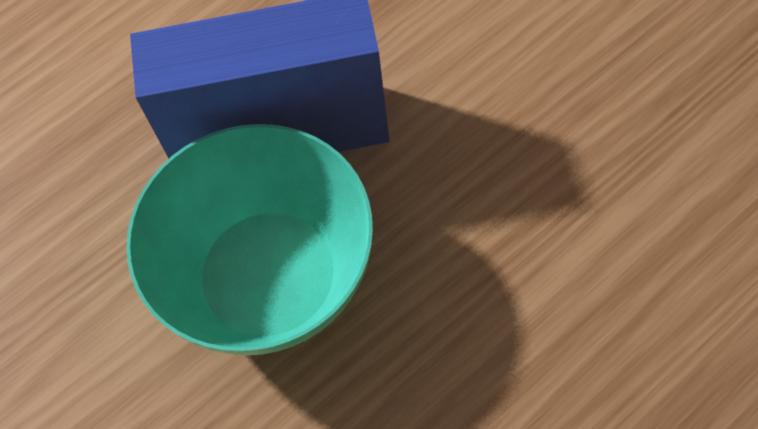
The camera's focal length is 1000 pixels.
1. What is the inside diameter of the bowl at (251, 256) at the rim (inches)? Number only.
4.2
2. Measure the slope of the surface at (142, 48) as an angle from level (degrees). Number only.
0
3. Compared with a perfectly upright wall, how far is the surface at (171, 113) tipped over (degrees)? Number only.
0
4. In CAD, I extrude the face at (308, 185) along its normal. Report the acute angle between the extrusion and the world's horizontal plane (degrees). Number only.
28
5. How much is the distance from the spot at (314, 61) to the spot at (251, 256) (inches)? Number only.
4.1
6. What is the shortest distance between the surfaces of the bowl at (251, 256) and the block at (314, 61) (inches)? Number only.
0.3
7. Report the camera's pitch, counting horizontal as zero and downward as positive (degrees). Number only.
65
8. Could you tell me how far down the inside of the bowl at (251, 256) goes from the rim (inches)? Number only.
1.9
